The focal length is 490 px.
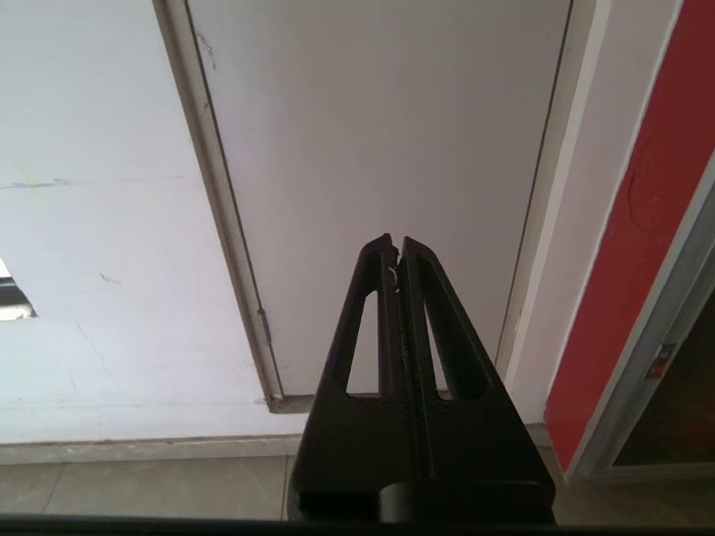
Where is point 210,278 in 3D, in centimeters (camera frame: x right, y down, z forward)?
(-27.4, 2.0, 90.2)

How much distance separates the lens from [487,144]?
76.8 centimetres

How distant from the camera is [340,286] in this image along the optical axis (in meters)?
0.94

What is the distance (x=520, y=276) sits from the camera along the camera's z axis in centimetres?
94.5

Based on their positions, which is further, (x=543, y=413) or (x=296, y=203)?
(x=543, y=413)

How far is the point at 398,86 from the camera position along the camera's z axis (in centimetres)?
70.8

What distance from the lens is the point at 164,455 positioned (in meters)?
1.27

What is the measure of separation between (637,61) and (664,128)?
0.322 ft

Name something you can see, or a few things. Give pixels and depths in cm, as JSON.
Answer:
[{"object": "white door", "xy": [381, 186], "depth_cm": 81.5}]

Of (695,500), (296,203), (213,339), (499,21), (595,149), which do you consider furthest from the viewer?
(695,500)

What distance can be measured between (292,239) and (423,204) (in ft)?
0.80

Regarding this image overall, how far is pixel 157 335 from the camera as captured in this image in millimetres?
1001

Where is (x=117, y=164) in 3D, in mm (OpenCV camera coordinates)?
(-375, -161, 751)

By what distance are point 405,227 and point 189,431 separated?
0.81 metres

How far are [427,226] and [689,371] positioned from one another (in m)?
0.50

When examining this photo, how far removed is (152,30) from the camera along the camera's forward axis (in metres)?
0.63

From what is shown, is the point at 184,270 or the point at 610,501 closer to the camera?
the point at 184,270

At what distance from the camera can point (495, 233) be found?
2.887 feet
